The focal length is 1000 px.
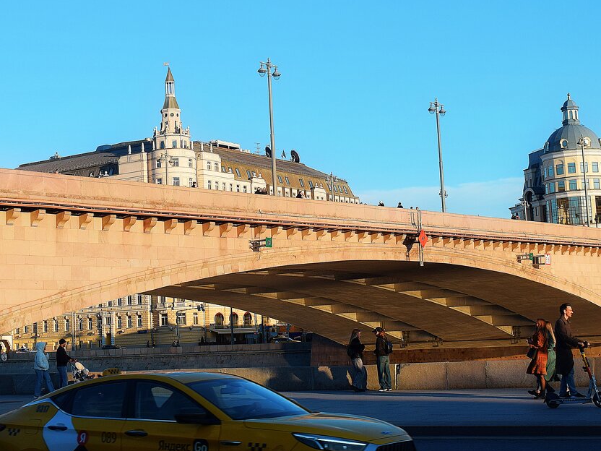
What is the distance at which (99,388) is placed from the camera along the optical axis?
30.6 feet

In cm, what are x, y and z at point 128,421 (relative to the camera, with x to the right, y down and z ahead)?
(-152, 174, 893)

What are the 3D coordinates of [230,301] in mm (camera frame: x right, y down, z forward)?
(-3320, 3563, 47509)

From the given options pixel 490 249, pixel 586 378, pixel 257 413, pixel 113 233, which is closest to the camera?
pixel 257 413

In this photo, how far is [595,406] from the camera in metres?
17.7

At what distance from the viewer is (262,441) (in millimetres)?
8154

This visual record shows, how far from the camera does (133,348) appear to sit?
230 ft

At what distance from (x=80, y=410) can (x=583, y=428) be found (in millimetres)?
7973

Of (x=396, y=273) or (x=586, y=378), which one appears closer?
(x=586, y=378)

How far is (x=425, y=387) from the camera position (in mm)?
25218

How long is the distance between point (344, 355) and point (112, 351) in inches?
761

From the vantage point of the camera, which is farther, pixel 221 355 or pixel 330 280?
pixel 221 355

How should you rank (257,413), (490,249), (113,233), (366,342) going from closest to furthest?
1. (257,413)
2. (113,233)
3. (490,249)
4. (366,342)

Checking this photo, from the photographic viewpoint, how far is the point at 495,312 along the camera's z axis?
51.8 m

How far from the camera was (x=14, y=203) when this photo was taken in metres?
23.9

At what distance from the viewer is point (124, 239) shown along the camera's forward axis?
87.4 ft

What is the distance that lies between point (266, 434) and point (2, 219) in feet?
57.0

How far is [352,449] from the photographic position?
7993 mm

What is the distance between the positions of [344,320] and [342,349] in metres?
7.03

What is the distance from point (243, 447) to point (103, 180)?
18693mm

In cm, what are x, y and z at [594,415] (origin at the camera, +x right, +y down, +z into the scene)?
(469, 304, 1592)

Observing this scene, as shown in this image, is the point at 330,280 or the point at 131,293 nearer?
the point at 131,293

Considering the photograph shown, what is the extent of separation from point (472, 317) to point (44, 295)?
3064 cm
